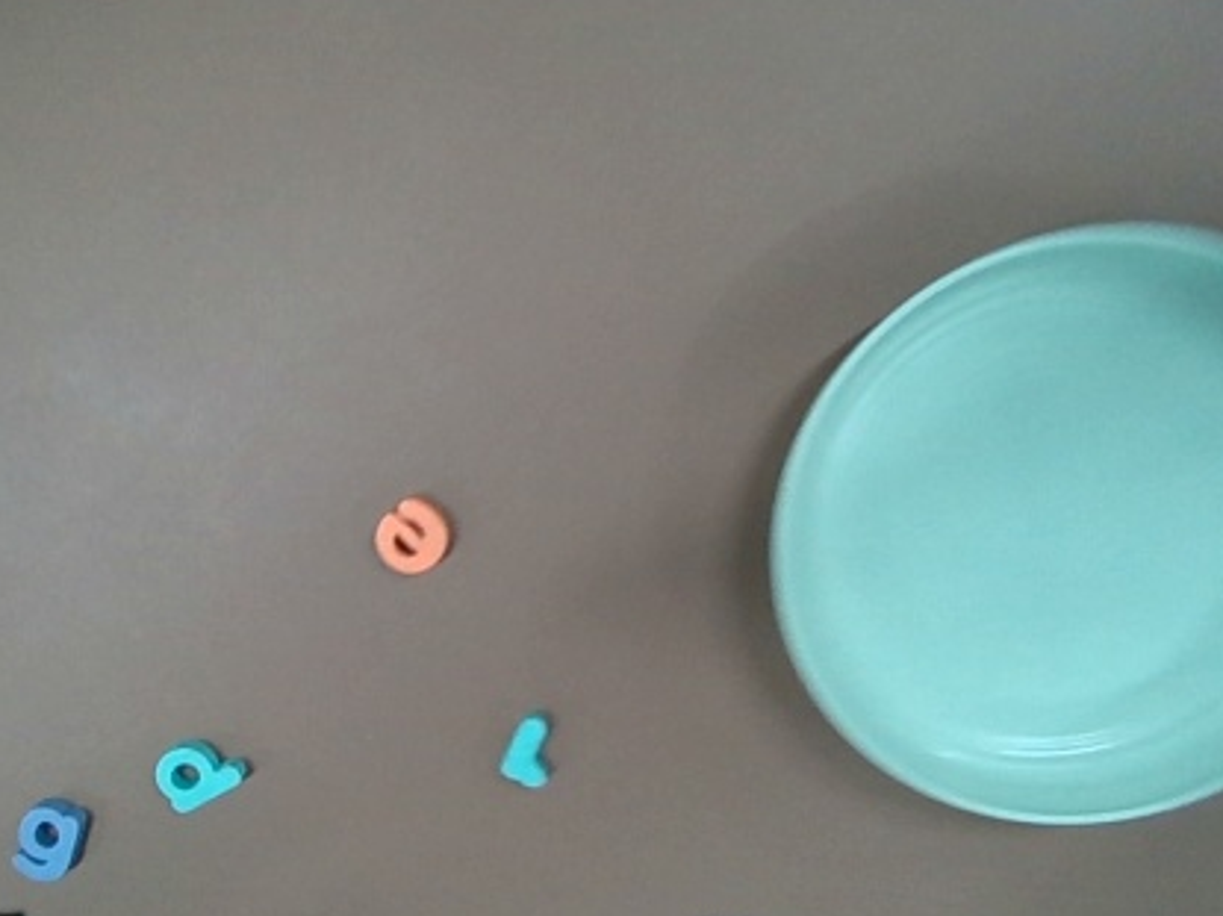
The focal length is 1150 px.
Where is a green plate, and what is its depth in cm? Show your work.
Pixel: (1080, 534)
Opposite edges: (1078, 231), (1078, 820)
Size in pixels = 820 − 231 = 589 px
Actual size ≈ 20.0 cm
Distance from the camera = focal length × actual size ÷ size in pixels = 1150 × 20.0 ÷ 589 = 39.0 cm
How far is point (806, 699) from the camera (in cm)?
41.6
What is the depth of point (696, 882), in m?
0.436
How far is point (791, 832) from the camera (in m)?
0.427
